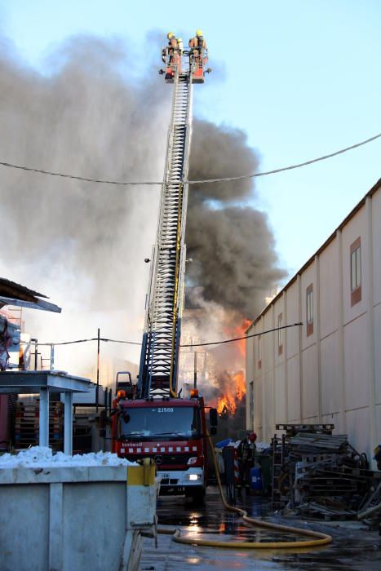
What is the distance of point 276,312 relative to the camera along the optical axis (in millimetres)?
31562

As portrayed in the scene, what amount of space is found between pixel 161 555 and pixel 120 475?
11.4 feet

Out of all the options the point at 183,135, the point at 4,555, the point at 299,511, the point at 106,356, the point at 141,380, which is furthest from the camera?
the point at 106,356

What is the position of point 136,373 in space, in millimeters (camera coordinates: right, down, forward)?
(-3025, 4926, 46688)

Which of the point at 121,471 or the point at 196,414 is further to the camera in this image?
the point at 196,414

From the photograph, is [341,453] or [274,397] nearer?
[341,453]

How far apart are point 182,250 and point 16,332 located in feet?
21.3

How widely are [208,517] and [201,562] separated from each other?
19.2 ft

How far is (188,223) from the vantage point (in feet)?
147

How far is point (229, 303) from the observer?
4525cm

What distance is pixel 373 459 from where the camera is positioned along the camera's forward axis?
55.0ft

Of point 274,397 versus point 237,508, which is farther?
point 274,397

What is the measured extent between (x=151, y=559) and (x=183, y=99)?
82.4ft

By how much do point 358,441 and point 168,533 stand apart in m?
7.85

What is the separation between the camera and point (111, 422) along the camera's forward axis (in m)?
18.5

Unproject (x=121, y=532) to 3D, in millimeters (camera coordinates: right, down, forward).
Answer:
(-503, 1812, 6102)

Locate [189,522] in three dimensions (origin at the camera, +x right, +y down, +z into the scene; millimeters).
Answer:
(-13, 3865, 13555)

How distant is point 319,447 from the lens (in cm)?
1711

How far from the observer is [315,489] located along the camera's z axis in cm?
1579

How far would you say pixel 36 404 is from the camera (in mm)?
26453

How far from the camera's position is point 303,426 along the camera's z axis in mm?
19359

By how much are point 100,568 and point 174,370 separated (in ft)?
46.3

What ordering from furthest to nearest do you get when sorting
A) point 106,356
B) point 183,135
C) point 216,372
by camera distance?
point 216,372, point 106,356, point 183,135
